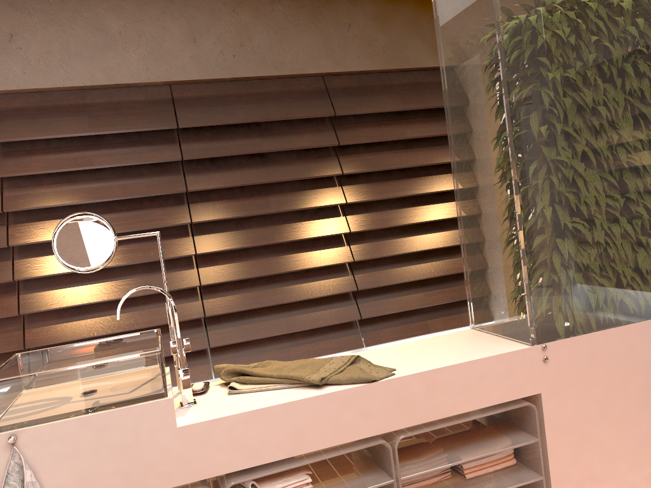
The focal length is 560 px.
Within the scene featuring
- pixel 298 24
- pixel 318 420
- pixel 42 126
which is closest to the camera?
pixel 318 420

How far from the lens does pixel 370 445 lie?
5.23 feet

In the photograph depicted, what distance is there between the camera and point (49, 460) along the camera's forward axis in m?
1.35

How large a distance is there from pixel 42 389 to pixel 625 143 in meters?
1.85

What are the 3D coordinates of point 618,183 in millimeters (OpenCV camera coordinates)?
(950, -197, 1829)

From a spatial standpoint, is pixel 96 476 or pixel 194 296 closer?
pixel 96 476

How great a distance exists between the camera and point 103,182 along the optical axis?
325cm

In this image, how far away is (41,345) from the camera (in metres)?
3.12

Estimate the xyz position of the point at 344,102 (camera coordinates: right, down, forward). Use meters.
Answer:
(0.13, -0.92, 3.65)

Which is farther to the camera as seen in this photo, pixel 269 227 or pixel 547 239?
pixel 269 227

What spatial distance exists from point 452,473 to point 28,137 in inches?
107

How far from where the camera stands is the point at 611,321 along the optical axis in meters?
1.83

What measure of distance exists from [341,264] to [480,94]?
1.97 meters

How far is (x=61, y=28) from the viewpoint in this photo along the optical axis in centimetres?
319

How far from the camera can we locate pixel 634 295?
73.0 inches

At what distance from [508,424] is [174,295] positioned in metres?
2.16

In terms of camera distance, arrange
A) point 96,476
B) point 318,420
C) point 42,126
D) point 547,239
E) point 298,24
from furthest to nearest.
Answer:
1. point 298,24
2. point 42,126
3. point 547,239
4. point 318,420
5. point 96,476

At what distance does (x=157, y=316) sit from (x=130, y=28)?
5.56ft

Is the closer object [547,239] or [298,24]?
[547,239]

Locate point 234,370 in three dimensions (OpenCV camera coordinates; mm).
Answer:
(-280, 388, 1732)

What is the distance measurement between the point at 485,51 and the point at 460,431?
124 cm

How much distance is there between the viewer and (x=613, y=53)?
5.95 feet

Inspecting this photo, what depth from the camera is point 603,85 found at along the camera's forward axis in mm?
1804
